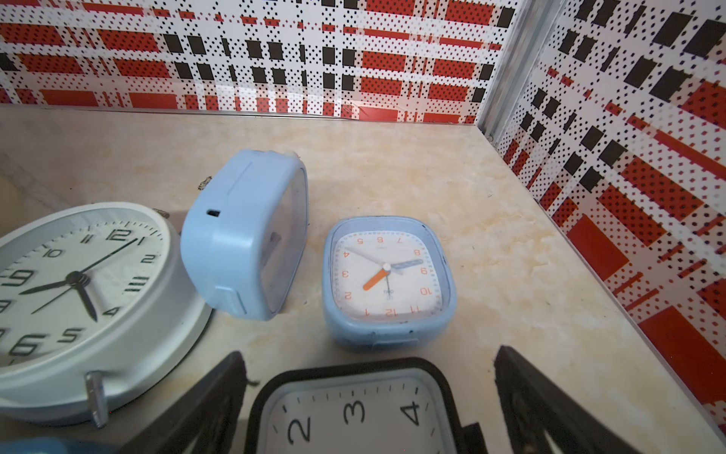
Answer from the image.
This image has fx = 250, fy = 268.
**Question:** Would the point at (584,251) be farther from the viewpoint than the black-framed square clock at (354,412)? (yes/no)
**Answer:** yes

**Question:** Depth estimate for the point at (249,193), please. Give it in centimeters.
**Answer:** 13.5 centimeters

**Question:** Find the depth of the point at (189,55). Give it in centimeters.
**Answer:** 37.7 centimeters

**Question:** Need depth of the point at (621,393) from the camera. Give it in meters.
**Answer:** 0.174 meters

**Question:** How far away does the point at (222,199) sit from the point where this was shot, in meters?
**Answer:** 0.130 meters

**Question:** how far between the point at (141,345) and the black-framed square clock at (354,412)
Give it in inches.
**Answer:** 4.8 inches

